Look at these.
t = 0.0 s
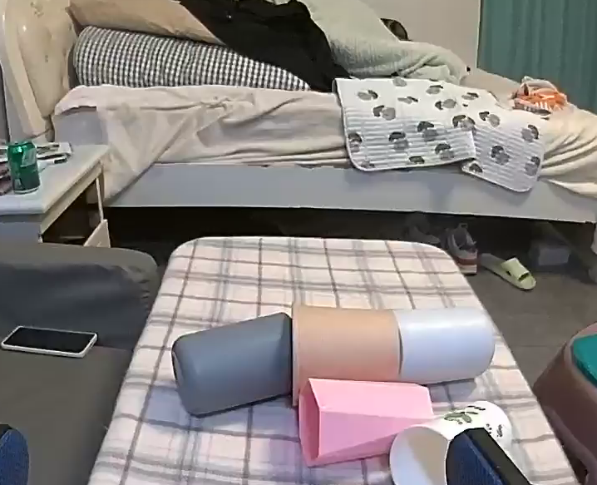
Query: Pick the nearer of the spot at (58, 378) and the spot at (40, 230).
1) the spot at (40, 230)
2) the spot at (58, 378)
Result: 2
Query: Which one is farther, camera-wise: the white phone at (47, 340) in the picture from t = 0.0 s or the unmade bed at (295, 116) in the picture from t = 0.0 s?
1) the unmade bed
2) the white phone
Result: 1
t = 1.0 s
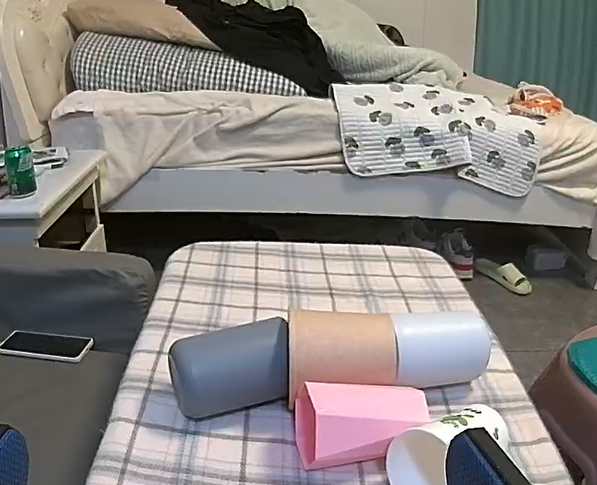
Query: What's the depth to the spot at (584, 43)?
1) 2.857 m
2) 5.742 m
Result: 1
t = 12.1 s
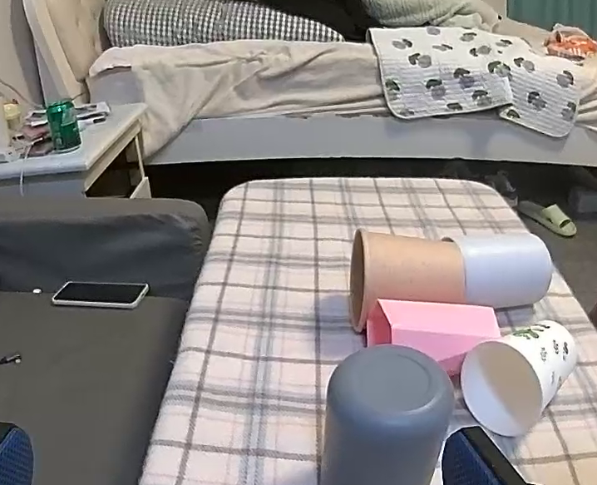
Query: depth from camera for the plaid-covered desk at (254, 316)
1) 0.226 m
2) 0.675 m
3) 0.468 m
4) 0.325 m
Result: 3
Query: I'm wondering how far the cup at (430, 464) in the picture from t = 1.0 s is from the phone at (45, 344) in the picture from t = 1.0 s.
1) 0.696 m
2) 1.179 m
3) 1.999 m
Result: 1
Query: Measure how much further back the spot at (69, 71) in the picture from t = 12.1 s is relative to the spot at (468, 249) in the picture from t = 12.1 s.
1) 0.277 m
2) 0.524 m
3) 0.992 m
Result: 3
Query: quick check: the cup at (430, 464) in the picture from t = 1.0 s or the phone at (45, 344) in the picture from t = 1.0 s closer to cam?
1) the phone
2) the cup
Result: 2
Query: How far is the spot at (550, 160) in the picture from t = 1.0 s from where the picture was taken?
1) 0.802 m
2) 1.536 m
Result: 2
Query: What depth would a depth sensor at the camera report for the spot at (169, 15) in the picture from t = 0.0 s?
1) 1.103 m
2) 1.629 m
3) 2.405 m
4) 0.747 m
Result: 2
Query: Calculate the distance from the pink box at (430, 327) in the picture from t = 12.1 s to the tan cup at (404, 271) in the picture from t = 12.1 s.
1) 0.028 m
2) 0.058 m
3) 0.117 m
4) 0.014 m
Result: 2
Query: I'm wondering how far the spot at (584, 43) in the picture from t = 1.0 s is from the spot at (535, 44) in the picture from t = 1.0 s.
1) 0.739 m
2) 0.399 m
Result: 2
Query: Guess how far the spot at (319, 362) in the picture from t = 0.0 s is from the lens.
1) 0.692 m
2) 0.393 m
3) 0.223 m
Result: 2
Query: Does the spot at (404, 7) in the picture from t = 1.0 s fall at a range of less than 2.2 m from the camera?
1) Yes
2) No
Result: 2
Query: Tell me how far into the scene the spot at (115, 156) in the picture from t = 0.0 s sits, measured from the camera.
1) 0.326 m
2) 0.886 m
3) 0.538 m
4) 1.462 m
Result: 4
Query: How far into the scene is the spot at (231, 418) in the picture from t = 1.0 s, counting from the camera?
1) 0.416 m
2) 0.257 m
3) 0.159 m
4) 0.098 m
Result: 1
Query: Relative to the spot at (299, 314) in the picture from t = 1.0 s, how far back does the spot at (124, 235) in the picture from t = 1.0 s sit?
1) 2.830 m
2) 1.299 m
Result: 2
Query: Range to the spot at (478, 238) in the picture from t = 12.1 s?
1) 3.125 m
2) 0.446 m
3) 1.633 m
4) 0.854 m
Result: 2
